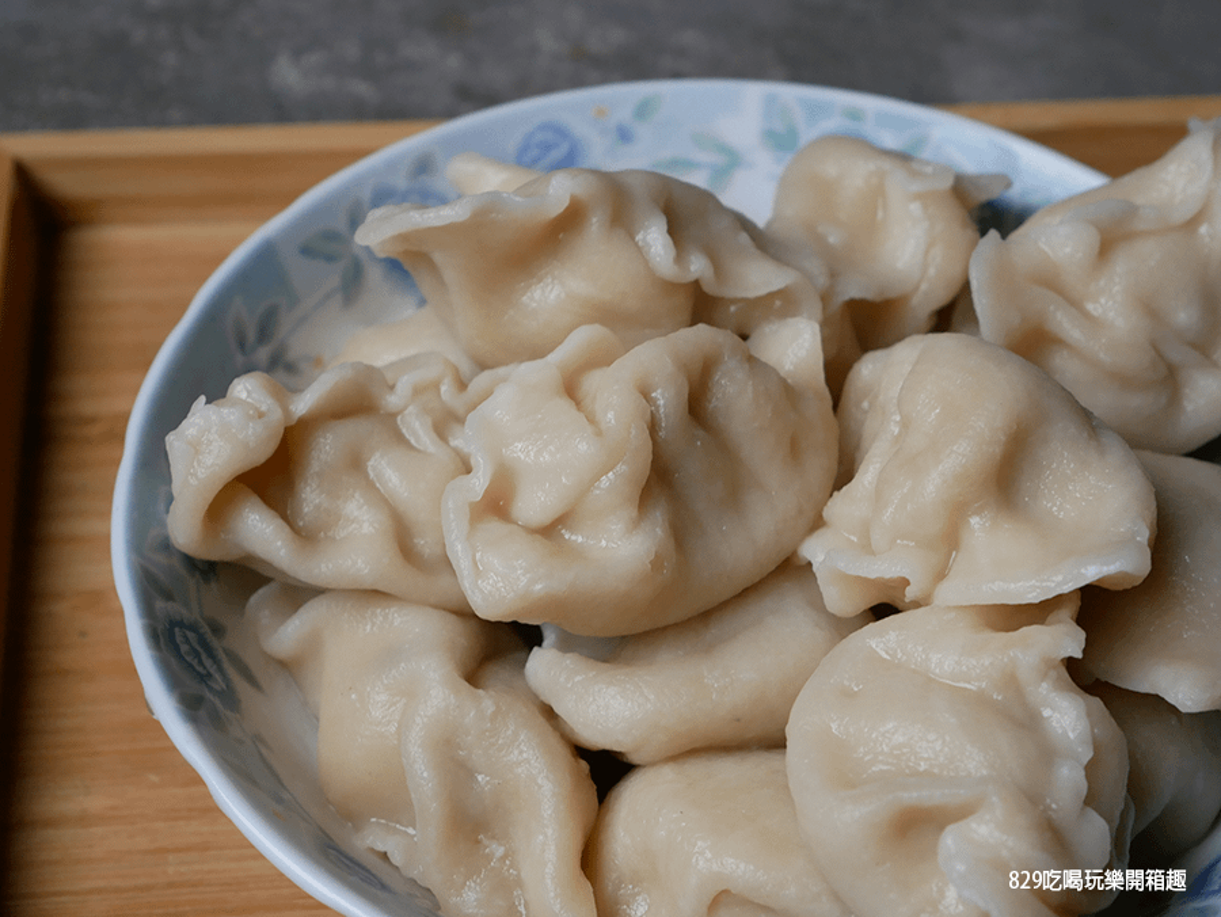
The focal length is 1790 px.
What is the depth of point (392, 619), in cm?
25.8
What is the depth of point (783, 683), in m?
0.24
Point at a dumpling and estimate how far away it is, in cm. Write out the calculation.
Position in the image: (588, 262)
Edge pixels: (356, 238), (807, 278)
Size in the image = sqrt((807 - 356)^2 + (278 - 238)^2) = 453 px
Physical size ≈ 6.7 cm
Distance = focal length * physical size / size in the image = 1790 * 6.7 / 453 = 26.5 cm
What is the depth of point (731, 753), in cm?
24.7
